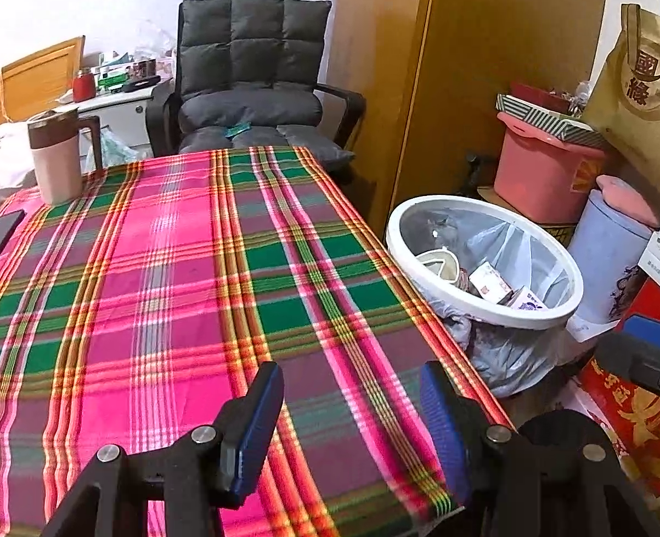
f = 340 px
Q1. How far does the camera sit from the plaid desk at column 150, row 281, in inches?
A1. 10.5 in

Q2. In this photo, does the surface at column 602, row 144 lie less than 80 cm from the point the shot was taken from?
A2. yes

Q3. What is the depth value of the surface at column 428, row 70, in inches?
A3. 22.8 in

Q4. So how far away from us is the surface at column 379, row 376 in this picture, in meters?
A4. 0.211 m

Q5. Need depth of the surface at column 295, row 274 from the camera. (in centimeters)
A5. 29.0 cm

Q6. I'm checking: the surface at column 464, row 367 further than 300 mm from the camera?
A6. no

